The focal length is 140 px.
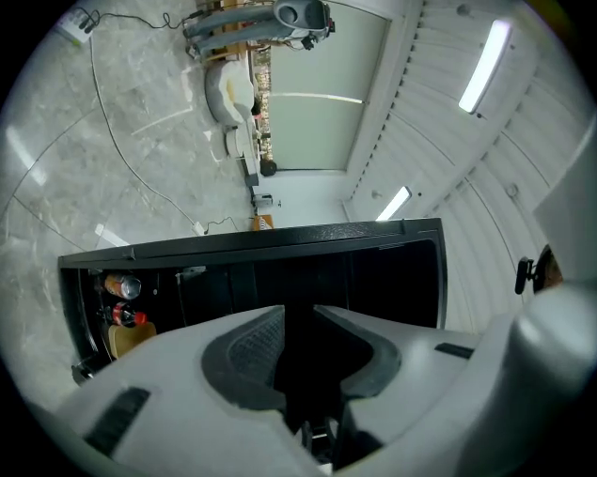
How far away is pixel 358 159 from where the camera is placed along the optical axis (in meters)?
2.846

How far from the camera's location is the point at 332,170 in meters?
3.362

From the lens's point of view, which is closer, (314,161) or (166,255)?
(166,255)

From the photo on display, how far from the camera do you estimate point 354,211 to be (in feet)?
12.462

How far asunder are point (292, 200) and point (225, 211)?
237.1cm

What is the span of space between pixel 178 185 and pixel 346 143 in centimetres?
322.2

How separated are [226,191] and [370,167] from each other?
294.2 cm

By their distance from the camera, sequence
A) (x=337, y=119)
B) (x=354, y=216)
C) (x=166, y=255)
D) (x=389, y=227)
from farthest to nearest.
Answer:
(x=354, y=216)
(x=337, y=119)
(x=389, y=227)
(x=166, y=255)

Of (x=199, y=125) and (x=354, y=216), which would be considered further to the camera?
(x=354, y=216)

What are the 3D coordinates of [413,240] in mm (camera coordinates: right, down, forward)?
(167, 4, 175)

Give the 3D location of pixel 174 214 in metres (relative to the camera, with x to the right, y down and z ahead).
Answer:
(-0.858, -0.165, 0.794)

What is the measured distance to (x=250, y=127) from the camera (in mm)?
1959

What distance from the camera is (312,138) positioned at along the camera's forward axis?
2.601 metres

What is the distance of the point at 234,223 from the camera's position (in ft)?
6.797

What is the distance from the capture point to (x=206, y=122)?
1.137 m

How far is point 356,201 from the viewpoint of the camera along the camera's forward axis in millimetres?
3603

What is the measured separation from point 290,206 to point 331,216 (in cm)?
113.7

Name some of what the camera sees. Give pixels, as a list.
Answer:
- red-capped bottle [132,316]
- can [119,284]
- shelf [240,280]
